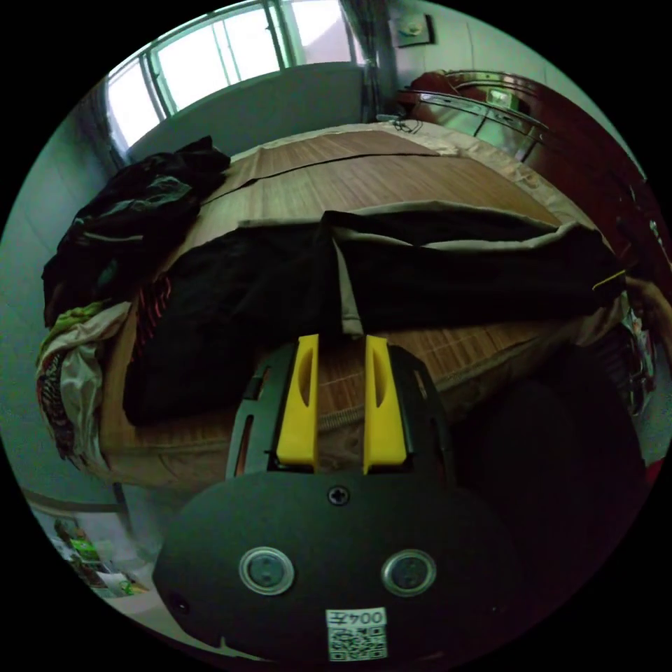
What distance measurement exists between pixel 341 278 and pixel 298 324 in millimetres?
94

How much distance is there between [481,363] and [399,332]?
0.132 meters

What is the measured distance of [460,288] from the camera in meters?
0.277

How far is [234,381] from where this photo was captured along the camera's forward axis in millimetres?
255

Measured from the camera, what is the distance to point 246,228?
15.23 inches

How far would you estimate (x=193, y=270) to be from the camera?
0.371 meters

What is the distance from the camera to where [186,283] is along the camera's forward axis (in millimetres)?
362

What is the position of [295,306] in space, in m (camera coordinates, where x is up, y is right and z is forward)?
(0.054, -0.066, 0.296)

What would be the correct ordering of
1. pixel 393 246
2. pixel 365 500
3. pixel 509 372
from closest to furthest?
pixel 365 500 < pixel 509 372 < pixel 393 246

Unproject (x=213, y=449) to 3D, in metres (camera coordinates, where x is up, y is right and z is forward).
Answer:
(-0.162, -0.188, 0.238)

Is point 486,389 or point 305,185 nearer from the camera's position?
point 486,389

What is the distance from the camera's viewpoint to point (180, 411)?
252mm

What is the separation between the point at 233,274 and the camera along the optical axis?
336 millimetres

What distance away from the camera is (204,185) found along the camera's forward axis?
2.095ft

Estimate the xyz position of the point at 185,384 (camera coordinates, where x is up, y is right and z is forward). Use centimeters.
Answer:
(-6.7, -24.4, 25.4)

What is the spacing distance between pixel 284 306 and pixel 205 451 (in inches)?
10.35

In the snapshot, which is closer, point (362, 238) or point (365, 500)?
point (365, 500)

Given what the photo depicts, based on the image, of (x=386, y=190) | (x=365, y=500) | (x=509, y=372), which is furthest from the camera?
(x=386, y=190)

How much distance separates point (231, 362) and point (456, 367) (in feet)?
1.056

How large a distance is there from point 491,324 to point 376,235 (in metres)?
0.245

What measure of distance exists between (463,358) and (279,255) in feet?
1.190

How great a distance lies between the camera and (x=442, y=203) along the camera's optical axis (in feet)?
1.229
